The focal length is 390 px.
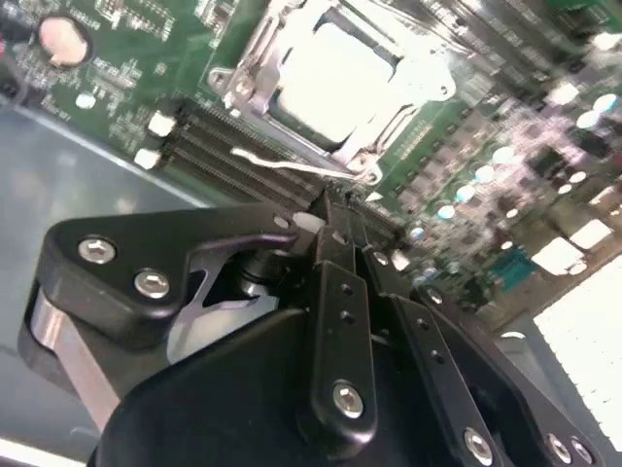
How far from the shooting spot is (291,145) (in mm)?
200

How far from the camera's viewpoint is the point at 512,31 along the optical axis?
169 millimetres

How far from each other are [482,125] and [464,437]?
0.545ft

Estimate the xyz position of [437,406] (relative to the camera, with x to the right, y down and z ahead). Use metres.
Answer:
(0.023, 0.032, 0.069)

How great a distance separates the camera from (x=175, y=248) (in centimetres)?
8.1

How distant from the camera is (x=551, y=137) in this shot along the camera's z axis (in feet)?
0.646

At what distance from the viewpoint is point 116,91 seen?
7.48 inches

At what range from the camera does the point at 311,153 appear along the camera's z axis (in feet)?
0.665

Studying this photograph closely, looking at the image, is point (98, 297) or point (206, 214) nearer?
point (98, 297)

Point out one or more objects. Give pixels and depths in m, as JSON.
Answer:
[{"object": "locking lever", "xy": [293, 165], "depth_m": 0.208}, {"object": "cpu cover", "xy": [420, 92], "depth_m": 0.181}]

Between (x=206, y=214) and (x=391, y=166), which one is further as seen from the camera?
(x=391, y=166)

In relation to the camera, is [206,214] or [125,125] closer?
[206,214]

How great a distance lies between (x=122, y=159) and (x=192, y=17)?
81 millimetres

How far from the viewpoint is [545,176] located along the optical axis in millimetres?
207

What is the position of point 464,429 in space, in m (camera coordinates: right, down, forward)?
(0.027, 0.034, 0.066)

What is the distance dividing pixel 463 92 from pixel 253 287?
0.477 ft

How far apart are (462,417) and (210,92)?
17.5cm

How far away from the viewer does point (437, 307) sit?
0.111m
